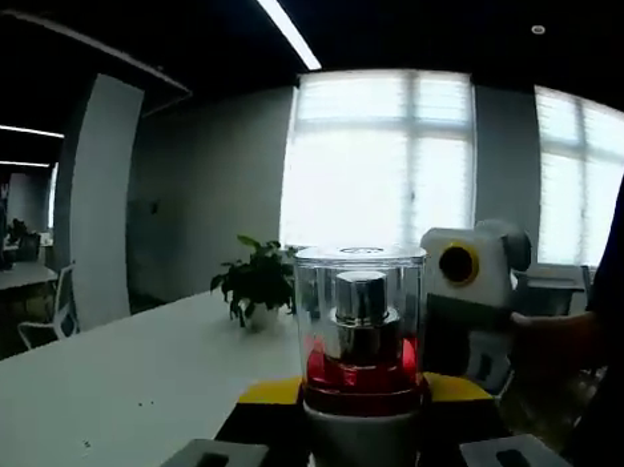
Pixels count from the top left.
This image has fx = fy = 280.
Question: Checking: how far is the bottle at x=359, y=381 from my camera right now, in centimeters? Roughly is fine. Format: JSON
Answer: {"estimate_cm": 7}

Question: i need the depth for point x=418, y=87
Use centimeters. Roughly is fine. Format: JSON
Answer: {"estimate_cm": 228}

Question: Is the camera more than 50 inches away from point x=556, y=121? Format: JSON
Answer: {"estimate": true}

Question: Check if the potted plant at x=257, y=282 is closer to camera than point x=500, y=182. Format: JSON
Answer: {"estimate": true}

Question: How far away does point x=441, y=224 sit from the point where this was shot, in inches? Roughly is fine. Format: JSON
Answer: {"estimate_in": 90}

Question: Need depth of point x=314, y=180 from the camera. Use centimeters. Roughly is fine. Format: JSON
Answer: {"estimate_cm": 265}

